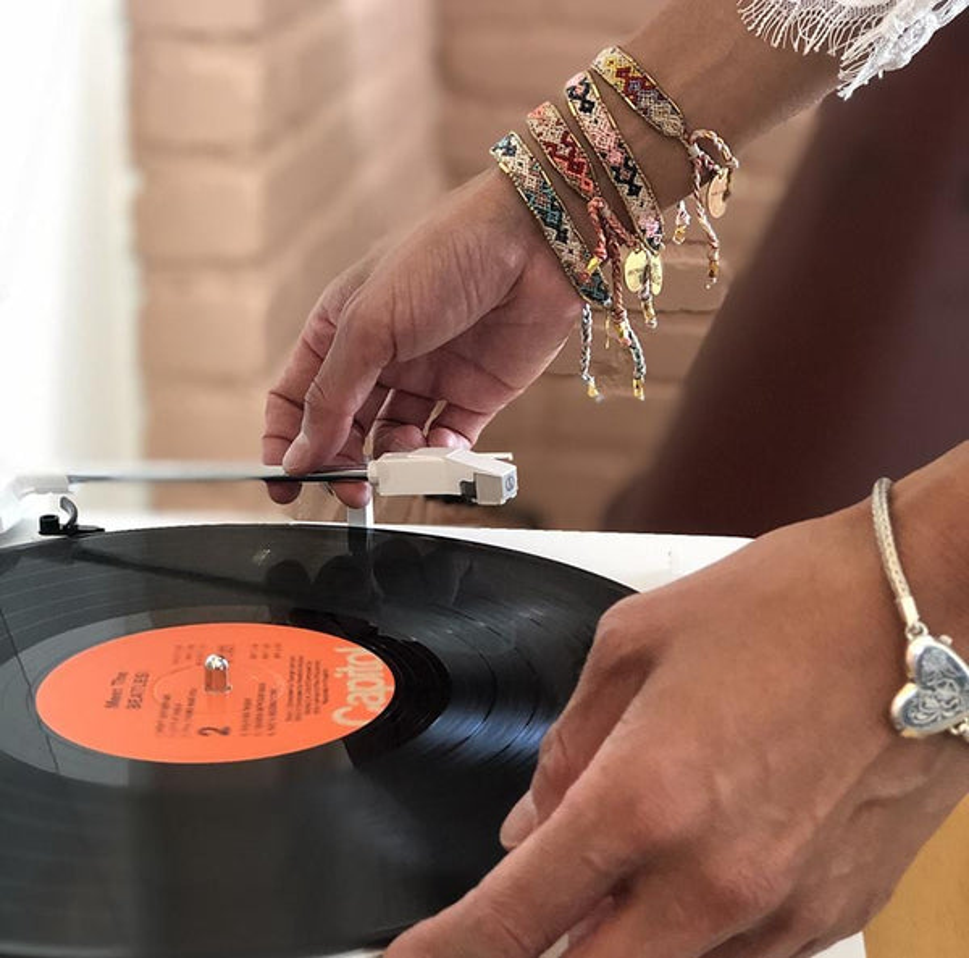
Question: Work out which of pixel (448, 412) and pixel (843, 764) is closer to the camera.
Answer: Pixel (843, 764)

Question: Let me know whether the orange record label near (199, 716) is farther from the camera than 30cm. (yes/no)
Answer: Yes

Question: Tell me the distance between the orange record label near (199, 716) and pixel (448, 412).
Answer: 20.6cm

